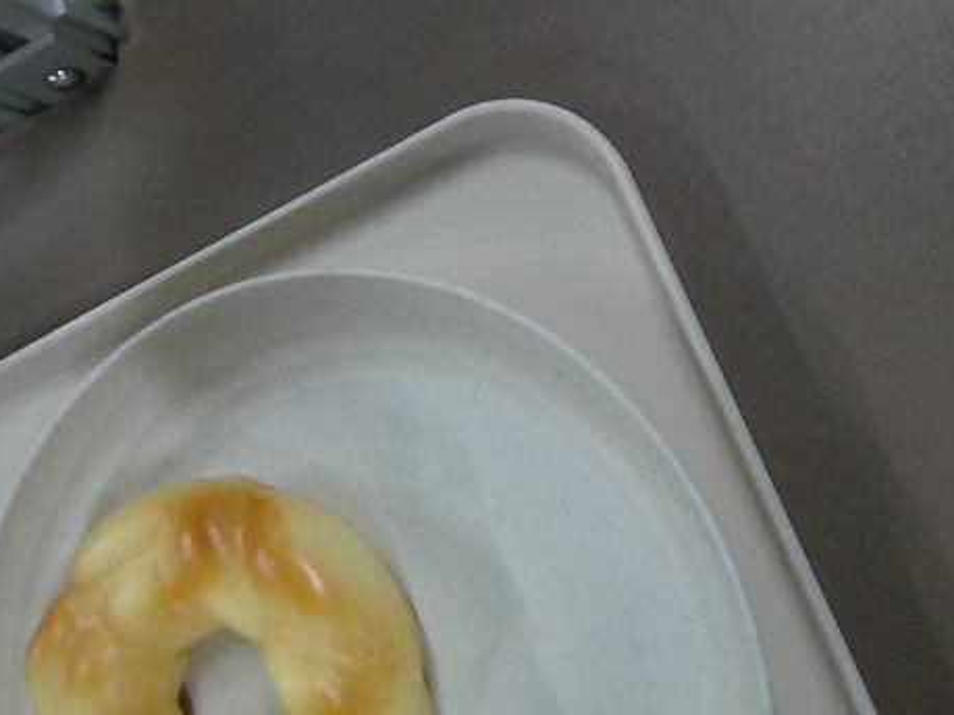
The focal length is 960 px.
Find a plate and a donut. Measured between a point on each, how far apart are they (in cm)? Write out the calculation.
Plate: pixel (551, 574), depth: about 21.1 cm
Donut: pixel (136, 618), depth: about 20.6 cm
Gap in the image plane: about 8.9 cm
Depth gap = 21.1 - 20.6 = 0.5 cm
Total distance = sqrt(gap in the image plane^2 + depth gap^2) = sqrt(8.9^2 + 0.5^2) = 8.9 cm
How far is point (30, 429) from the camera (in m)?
0.26
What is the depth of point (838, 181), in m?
0.22
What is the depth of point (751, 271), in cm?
22.4
